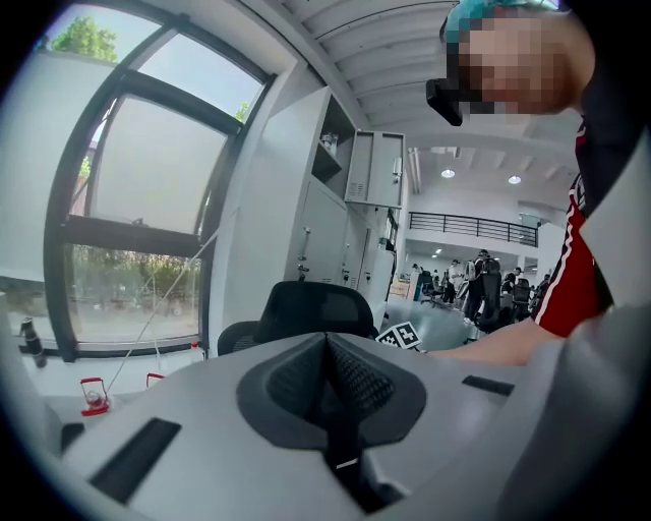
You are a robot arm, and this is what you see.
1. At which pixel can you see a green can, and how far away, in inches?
I can't tell, because I don't see any green can.
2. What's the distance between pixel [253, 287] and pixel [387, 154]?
Approximately 34.2 inches.
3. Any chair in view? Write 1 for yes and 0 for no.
1
